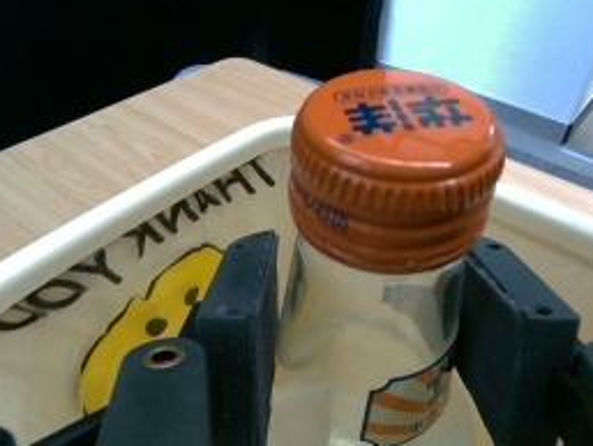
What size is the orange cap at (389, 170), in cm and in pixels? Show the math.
Real span ≈ 2.8 cm
Edges: (292, 166), (498, 175)
Span in the image = √((498 − 292)² + (175 − 166)²) = 206 px
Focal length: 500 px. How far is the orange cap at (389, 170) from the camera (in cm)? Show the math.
Depth = focal length × real span / span in the image = 500 × 2.8 / 206 = 6.8 cm
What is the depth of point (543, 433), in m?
0.08
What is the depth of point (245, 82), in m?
0.55
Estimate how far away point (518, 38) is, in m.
1.59
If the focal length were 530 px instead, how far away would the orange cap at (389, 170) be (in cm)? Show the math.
Depth = focal length × real span / span in the image = 530 × 2.8 / 206 = 7.2 cm
